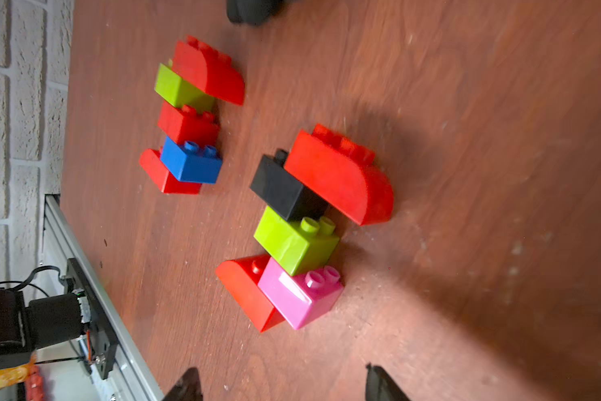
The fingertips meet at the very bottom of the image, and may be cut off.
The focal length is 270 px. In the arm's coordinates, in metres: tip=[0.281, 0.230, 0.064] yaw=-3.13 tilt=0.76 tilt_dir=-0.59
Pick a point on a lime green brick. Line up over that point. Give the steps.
Lime green brick: at (301, 244)
Spot straight below the gripper: (359, 326)
Offset right in the picture ≈ -0.019 m
Offset up in the picture ≈ 0.041 m
Picture right, in the arm's axes = (cos(yaw), sin(yaw)) = (cos(-3.13), sin(-3.13)) = (-1.000, -0.012)
Picture up, in the arm's axes = (-sin(yaw), cos(yaw)) = (0.012, -1.000)
Move = offset right * picture right + offset up * picture up = -0.019 * (-1.000, -0.012) + 0.041 * (0.012, -1.000) = (0.019, -0.041) m
Goal = tip + move = (0.281, 0.230) + (0.019, -0.041) = (0.300, 0.189) m
Length of the move = sqrt(0.019^2 + (-0.041)^2) = 0.045 m
Lined up to begin with (within 0.02 m)? 0.045 >= 0.02, so no
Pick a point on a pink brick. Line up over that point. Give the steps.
Pink brick: at (304, 296)
Spot straight below the gripper: (359, 326)
Offset right in the picture ≈ -0.016 m
Offset up in the picture ≈ 0.018 m
Picture right, in the arm's axes = (cos(yaw), sin(yaw)) = (cos(-3.13), sin(-3.13)) = (-1.000, -0.012)
Picture up, in the arm's axes = (-sin(yaw), cos(yaw)) = (0.012, -1.000)
Move = offset right * picture right + offset up * picture up = -0.016 * (-1.000, -0.012) + 0.018 * (0.012, -1.000) = (0.016, -0.018) m
Goal = tip + move = (0.281, 0.230) + (0.016, -0.018) = (0.297, 0.212) m
Length of the move = sqrt(0.016^2 + (-0.018)^2) = 0.024 m
Lined up to begin with (within 0.02 m)? 0.024 >= 0.02, so no
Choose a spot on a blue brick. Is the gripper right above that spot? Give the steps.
Blue brick: at (193, 164)
Spot straight below the gripper: (359, 326)
Offset right in the picture ≈ -0.116 m
Offset up in the picture ≈ 0.086 m
Picture right, in the arm's axes = (cos(yaw), sin(yaw)) = (cos(-3.13), sin(-3.13)) = (-1.000, -0.012)
Picture up, in the arm's axes = (-sin(yaw), cos(yaw)) = (0.012, -1.000)
Move = offset right * picture right + offset up * picture up = -0.116 * (-1.000, -0.012) + 0.086 * (0.012, -1.000) = (0.117, -0.085) m
Goal = tip + move = (0.281, 0.230) + (0.117, -0.085) = (0.398, 0.145) m
Length of the move = sqrt(0.117^2 + (-0.085)^2) = 0.145 m
Lined up (within 0.02 m)? 0.145 >= 0.02, so no
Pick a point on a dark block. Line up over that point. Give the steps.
Dark block: at (282, 191)
Spot straight below the gripper: (359, 326)
Offset right in the picture ≈ -0.031 m
Offset up in the picture ≈ 0.065 m
Picture right, in the arm's axes = (cos(yaw), sin(yaw)) = (cos(-3.13), sin(-3.13)) = (-1.000, -0.012)
Picture up, in the arm's axes = (-sin(yaw), cos(yaw)) = (0.012, -1.000)
Move = offset right * picture right + offset up * picture up = -0.031 * (-1.000, -0.012) + 0.065 * (0.012, -1.000) = (0.032, -0.065) m
Goal = tip + move = (0.281, 0.230) + (0.032, -0.065) = (0.313, 0.165) m
Length of the move = sqrt(0.032^2 + (-0.065)^2) = 0.072 m
Lined up to begin with (within 0.02 m)? 0.072 >= 0.02, so no
